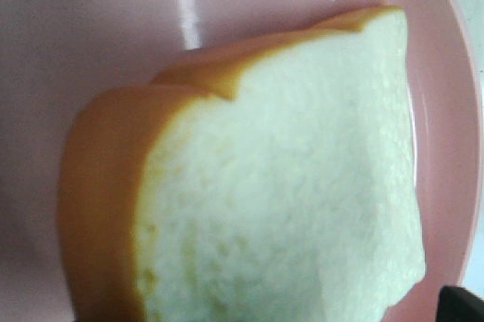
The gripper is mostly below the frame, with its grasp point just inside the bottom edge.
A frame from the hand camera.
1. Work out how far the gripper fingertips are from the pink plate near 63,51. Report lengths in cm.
Roughly 8.9 cm.
